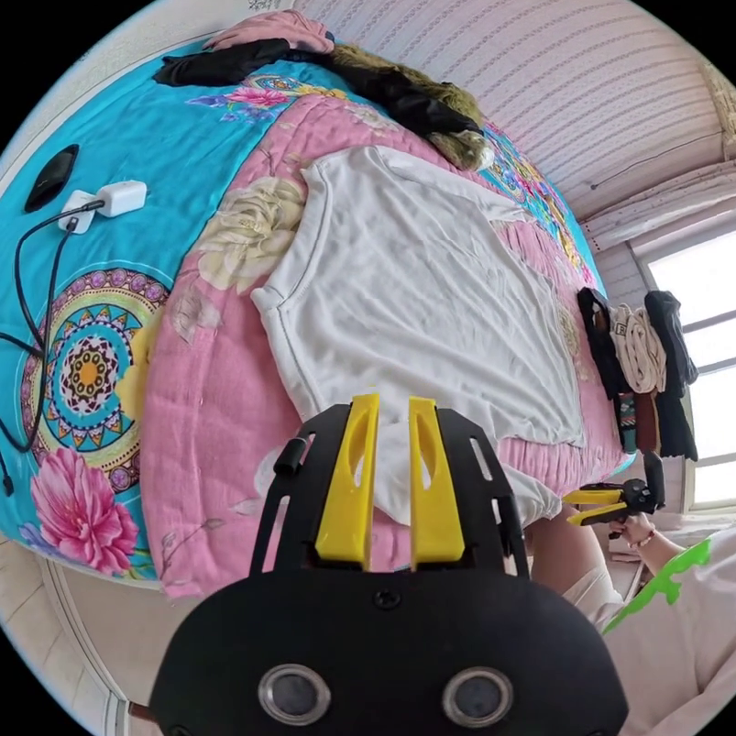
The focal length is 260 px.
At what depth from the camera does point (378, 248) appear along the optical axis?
0.306 meters

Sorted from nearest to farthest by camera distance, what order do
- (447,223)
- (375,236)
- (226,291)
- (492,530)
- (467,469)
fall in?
1. (492,530)
2. (467,469)
3. (226,291)
4. (375,236)
5. (447,223)

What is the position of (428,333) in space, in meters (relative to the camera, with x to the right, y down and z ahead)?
(0.070, -0.042, 0.296)

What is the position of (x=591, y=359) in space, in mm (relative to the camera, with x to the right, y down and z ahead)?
(763, -50, 678)

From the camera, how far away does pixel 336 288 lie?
0.835 feet

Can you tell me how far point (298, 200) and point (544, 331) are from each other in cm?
54.5

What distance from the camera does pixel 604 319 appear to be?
66.9cm

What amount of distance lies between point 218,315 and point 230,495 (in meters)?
0.141

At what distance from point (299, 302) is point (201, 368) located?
0.333 ft

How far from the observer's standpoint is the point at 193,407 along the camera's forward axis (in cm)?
16.9

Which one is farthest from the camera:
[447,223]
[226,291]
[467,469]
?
[447,223]

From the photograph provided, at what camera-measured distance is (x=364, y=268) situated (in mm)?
282

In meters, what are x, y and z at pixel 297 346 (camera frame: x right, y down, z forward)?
(-0.059, -0.018, 0.214)

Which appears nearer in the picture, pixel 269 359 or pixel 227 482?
pixel 227 482

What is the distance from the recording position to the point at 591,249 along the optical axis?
160.5 cm

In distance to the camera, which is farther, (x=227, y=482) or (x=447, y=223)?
(x=447, y=223)

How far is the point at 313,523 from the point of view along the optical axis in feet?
0.209

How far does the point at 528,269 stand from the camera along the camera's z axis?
21.67 inches

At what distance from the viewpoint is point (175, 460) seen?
0.505 ft

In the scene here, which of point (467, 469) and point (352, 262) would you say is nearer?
point (467, 469)

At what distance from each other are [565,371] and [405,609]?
66.6 cm

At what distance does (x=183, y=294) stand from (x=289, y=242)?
0.122 meters

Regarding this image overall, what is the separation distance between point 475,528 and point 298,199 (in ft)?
1.193
